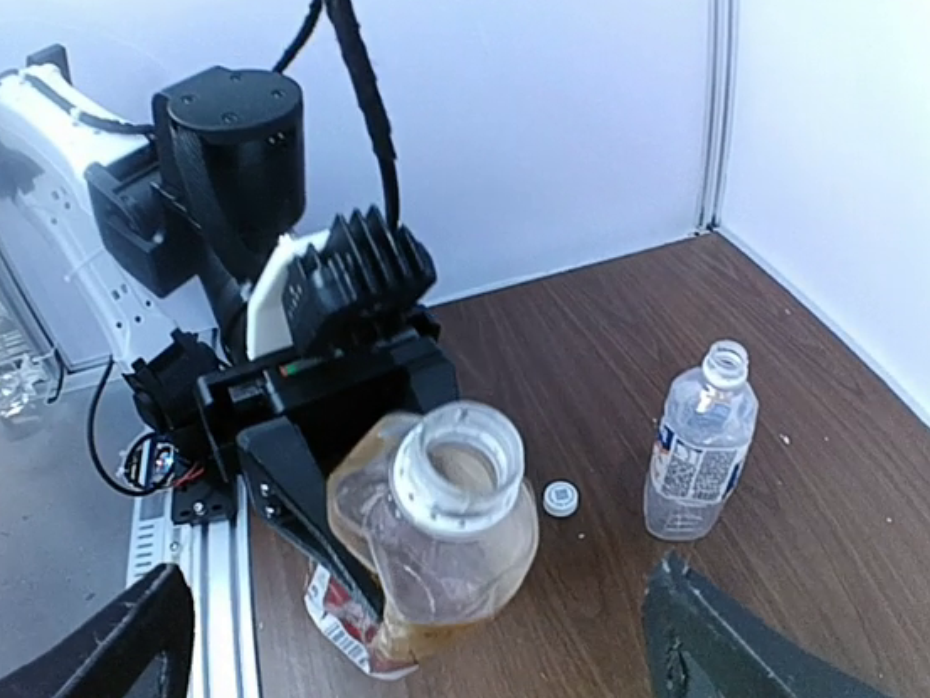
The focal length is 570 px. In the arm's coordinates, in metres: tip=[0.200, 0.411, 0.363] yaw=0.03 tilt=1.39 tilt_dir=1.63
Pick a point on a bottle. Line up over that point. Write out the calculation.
Bottle: at (710, 411)
Where the gripper would land: below the image
Offset right in the image ≈ 0.172 m
Offset up in the image ≈ 0.192 m
Image right, in the arm's axes = (cos(yaw), sin(yaw)) = (cos(0.03), sin(0.03)) = (1.000, 0.030)
Image up, in the arm's axes = (-sin(yaw), cos(yaw)) = (-0.030, 1.000)
Move = offset right × image right + offset up × image up = 0.172 × (1.000, 0.030) + 0.192 × (-0.030, 1.000) = (0.166, 0.197) m
Goal = tip + move = (0.200, 0.411) + (0.166, 0.197) = (0.366, 0.608) m
Distance to move = √(0.166² + 0.197²) = 0.258 m
Lined up before the move (within 0.02 m)? 0.258 ≥ 0.02, so no
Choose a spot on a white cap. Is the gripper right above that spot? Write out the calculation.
White cap: at (560, 493)
Where the gripper would land: below the image
Offset right in the image ≈ 0.085 m
Offset up in the image ≈ 0.250 m
Image right, in the arm's axes = (cos(yaw), sin(yaw)) = (cos(0.03), sin(0.03)) = (1.000, 0.030)
Image up, in the arm's axes = (-sin(yaw), cos(yaw)) = (-0.030, 1.000)
Move = offset right × image right + offset up × image up = 0.085 × (1.000, 0.030) + 0.250 × (-0.030, 1.000) = (0.078, 0.253) m
Goal = tip + move = (0.200, 0.411) + (0.078, 0.253) = (0.278, 0.664) m
Distance to move = √(0.078² + 0.253²) = 0.265 m
Lined up (within 0.02 m)? 0.265 ≥ 0.02, so no
